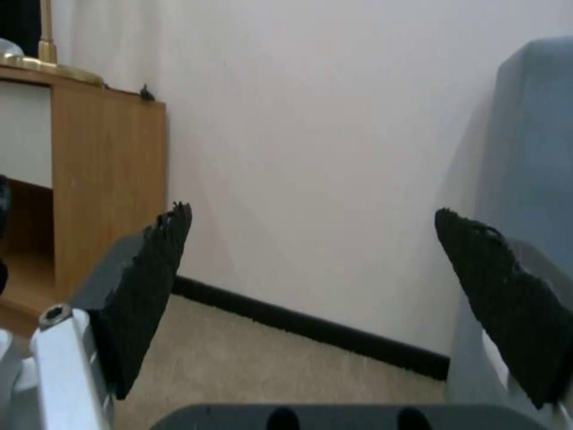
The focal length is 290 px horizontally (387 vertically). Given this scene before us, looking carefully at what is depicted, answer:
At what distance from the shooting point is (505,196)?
1.636 ft

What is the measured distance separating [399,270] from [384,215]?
0.110 m

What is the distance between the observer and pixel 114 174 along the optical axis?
2.295 feet

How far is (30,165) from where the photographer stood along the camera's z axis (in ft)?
1.932

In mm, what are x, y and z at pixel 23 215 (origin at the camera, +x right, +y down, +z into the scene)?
(-771, -6, 851)

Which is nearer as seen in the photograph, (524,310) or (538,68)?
(524,310)

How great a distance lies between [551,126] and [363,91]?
0.359m

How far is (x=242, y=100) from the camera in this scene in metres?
0.797

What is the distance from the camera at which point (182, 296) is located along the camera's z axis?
2.964 ft

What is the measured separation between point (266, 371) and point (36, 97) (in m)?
0.630

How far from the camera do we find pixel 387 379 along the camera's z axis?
2.328ft

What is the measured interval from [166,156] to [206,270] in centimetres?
28.1

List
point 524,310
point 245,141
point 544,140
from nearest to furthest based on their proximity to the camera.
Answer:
point 524,310
point 544,140
point 245,141

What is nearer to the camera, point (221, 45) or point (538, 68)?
point (538, 68)

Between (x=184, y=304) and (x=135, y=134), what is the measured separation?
38.7 centimetres

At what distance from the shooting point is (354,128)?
0.721 meters

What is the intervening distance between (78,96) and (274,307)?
59.5 centimetres

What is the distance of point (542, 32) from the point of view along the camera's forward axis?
58.9 centimetres

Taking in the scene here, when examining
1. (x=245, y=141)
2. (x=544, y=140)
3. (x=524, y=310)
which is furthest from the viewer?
(x=245, y=141)

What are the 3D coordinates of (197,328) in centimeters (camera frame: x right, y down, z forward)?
(-23.9, 22.0, 77.9)

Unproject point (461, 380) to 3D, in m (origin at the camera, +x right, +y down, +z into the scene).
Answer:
(0.336, 0.233, 0.555)

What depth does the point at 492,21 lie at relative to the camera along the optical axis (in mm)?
613

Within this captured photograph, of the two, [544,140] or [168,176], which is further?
[168,176]
